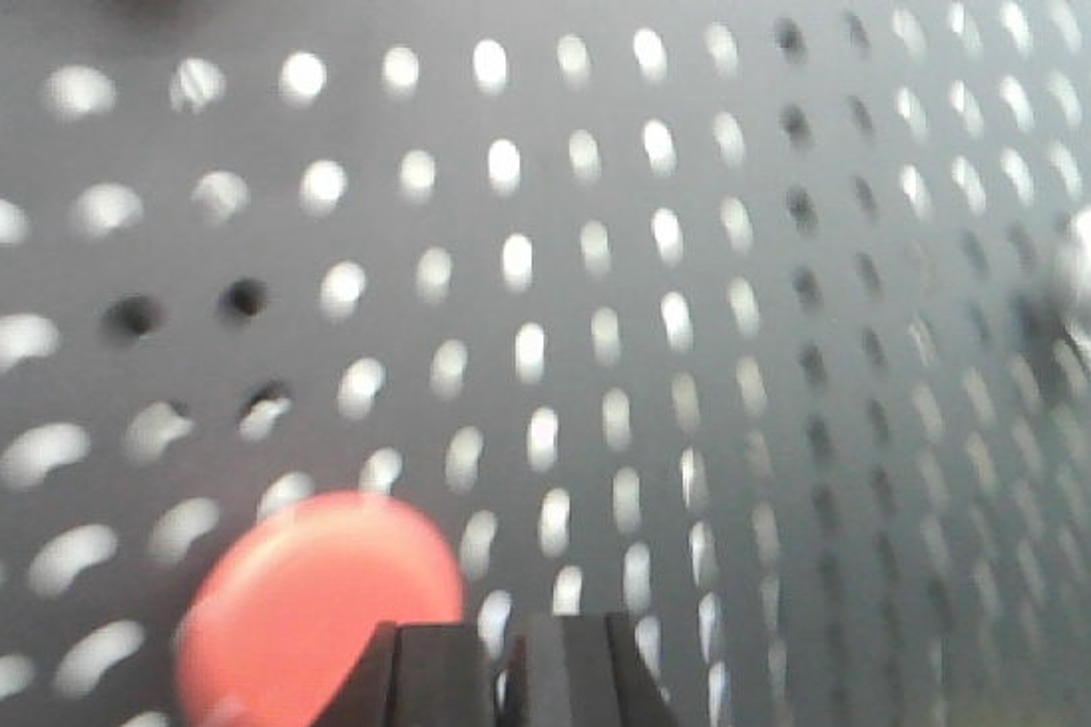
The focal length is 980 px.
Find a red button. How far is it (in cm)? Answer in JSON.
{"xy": [285, 616], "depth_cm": 15.0}
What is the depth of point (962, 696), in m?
0.26
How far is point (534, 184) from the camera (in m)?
0.18
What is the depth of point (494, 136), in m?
0.17
